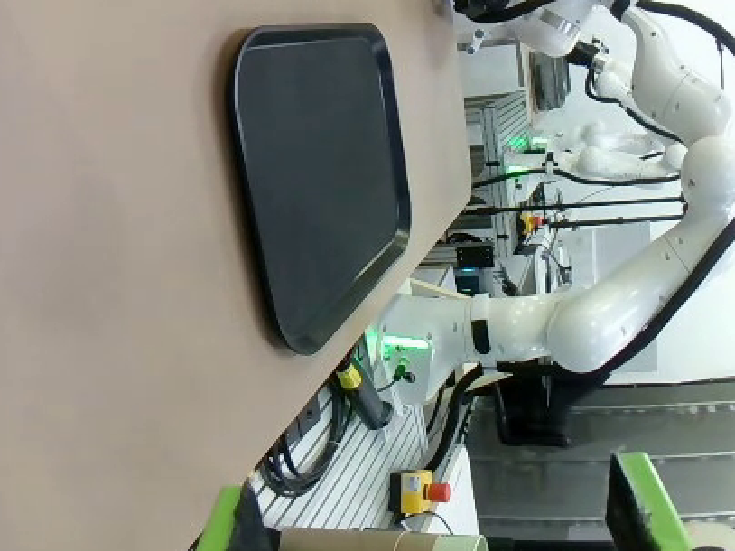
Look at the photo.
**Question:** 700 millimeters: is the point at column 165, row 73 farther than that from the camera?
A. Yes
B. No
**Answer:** B

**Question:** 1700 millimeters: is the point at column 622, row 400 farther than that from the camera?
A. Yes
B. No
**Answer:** A

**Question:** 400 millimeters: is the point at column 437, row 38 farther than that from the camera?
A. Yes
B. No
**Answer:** A

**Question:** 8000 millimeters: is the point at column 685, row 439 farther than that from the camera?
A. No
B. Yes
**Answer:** A

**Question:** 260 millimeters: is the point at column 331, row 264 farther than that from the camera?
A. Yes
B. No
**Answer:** A

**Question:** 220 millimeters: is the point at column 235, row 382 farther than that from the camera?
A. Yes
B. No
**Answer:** A

